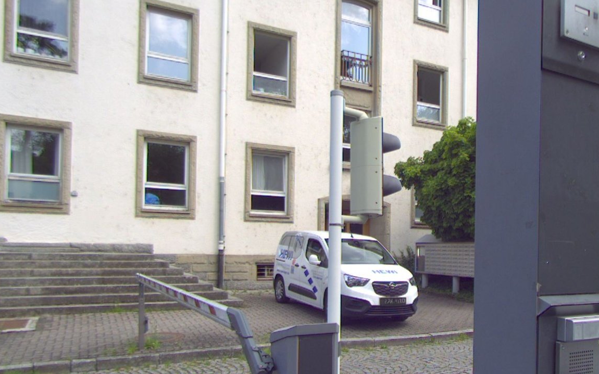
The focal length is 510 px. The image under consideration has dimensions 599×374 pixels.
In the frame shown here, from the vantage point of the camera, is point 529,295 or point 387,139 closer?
point 387,139

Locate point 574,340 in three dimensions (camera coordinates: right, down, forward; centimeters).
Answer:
(468, 251, 804)

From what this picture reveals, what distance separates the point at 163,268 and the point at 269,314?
3.11 meters

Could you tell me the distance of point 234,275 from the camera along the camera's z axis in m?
15.3

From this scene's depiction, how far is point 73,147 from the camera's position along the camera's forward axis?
14.2 metres

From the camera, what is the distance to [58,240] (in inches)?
533

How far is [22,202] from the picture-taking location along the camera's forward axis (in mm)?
13563

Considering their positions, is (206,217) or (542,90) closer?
(542,90)

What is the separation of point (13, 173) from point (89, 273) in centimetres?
394

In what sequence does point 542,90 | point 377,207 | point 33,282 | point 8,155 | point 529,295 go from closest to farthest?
1. point 542,90
2. point 377,207
3. point 33,282
4. point 529,295
5. point 8,155

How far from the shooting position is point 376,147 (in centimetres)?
315

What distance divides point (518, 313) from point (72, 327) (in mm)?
9043

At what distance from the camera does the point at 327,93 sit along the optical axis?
10.0ft

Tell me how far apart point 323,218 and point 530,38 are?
6.33 ft

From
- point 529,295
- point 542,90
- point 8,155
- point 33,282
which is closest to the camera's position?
point 542,90

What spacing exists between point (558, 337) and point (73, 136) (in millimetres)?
12396

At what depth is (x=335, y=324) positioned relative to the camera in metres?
9.58

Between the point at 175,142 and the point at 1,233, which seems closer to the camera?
the point at 1,233

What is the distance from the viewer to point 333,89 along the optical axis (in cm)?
306

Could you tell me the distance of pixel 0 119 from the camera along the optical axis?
1369 cm

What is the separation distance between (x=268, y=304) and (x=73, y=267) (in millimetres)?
4187

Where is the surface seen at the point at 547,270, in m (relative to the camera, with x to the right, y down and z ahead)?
(8.65, 2.76, 16.79)

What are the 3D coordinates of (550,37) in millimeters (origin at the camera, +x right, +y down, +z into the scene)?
(606, -351, 1209)
